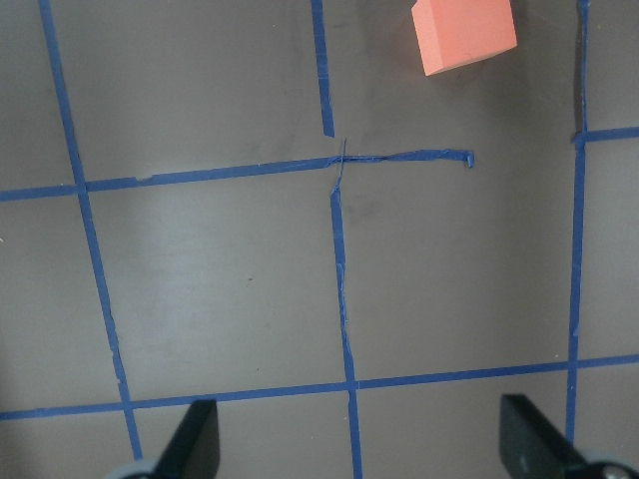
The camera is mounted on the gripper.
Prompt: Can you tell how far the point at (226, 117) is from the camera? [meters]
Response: Somewhere near 0.436 m.

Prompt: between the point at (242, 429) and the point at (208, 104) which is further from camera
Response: My answer is the point at (242, 429).

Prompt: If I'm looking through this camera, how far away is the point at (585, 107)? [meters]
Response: 0.434 m or so.

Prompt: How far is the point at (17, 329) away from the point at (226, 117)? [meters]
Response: Somewhere around 0.315 m.

